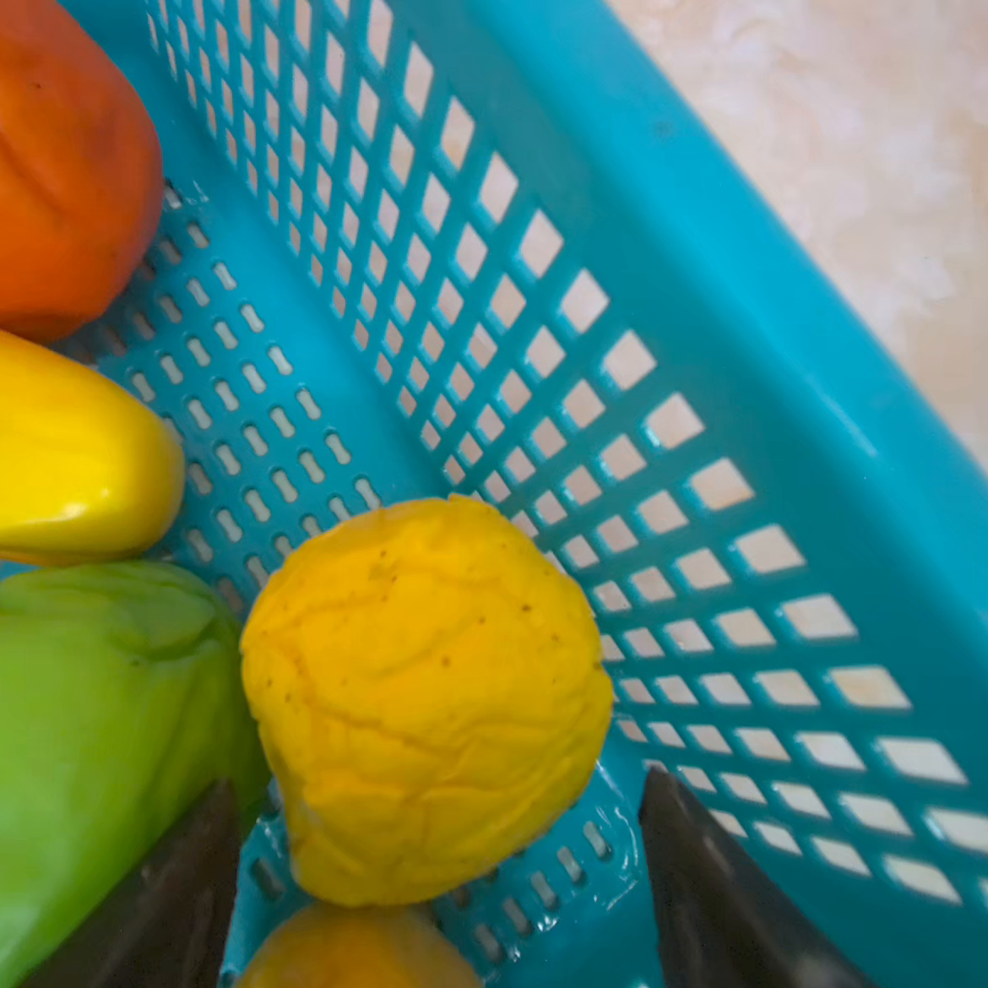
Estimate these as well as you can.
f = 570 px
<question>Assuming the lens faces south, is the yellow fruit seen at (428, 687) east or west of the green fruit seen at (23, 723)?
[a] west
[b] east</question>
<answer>a</answer>
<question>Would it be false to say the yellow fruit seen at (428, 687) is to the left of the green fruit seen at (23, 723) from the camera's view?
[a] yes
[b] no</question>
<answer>a</answer>
